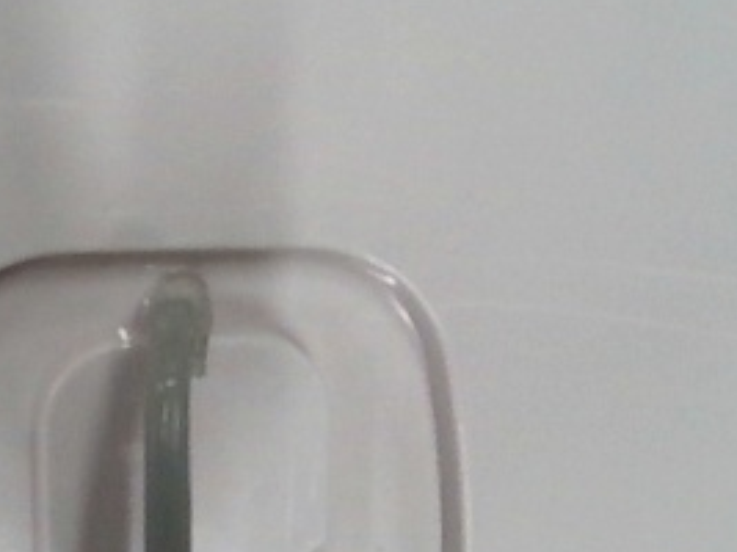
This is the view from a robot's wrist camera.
The spot at pixel x=15, y=467 is at a depth of sixteen centimetres.
In this image, the depth of the spot at pixel x=456, y=67 is roughly eighteen centimetres.
By my estimate, the spot at pixel x=255, y=178 is seventeen centimetres from the camera.
Along the camera's viewing axis, the spot at pixel x=462, y=426 is nineteen centimetres out.
Of the spot at pixel x=661, y=75 and the spot at pixel x=117, y=213, the one sitting further away is the spot at pixel x=661, y=75.
From the lens, the spot at pixel x=95, y=327 is about seventeen centimetres away.
